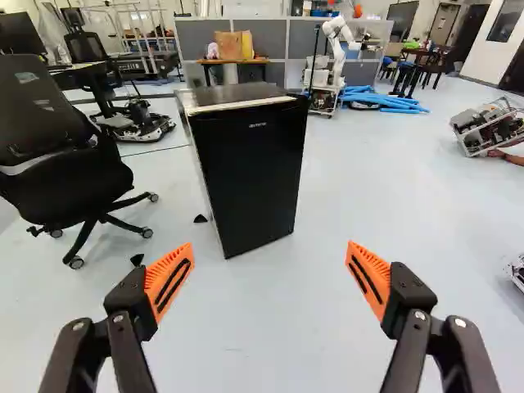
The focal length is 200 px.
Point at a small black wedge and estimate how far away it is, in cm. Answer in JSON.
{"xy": [201, 218], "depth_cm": 138.3}
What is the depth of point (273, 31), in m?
2.824
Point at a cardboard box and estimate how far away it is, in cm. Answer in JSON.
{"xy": [228, 45], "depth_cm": 238.6}
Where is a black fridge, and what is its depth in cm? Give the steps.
Position in the image: (255, 175)
Edge pixels: (201, 175), (303, 145)
Apparent span = √((303 − 201)² + (175 − 145)²) = 106 px
Actual span ≈ 45.8 cm
Depth = focal length × actual span ÷ apparent span = 200 × 45.8 ÷ 106 = 86.4 cm
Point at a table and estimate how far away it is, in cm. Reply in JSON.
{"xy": [238, 61], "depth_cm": 254.6}
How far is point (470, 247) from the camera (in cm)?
121.4
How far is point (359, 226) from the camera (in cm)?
133.5
